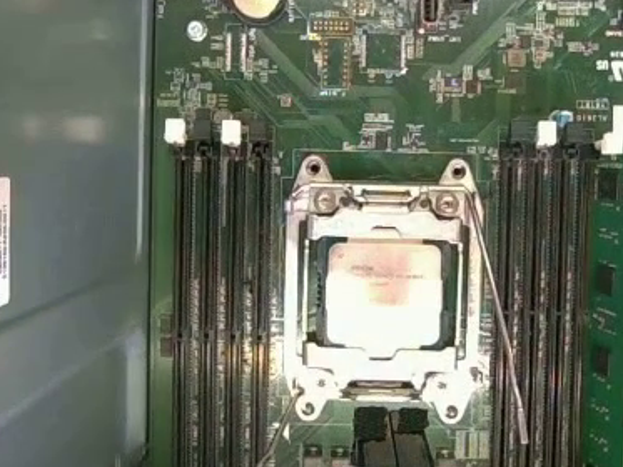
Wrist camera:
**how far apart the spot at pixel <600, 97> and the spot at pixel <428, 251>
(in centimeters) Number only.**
8.9

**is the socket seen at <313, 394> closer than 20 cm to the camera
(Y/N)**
N

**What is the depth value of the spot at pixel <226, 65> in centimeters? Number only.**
25.2

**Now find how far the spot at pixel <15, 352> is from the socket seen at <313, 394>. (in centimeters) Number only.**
12.1

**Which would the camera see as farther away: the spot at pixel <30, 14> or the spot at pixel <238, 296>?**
spot at pixel <238, 296>

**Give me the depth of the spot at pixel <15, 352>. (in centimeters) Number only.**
16.9

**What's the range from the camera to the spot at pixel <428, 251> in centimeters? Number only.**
24.7

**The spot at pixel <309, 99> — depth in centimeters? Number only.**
25.2

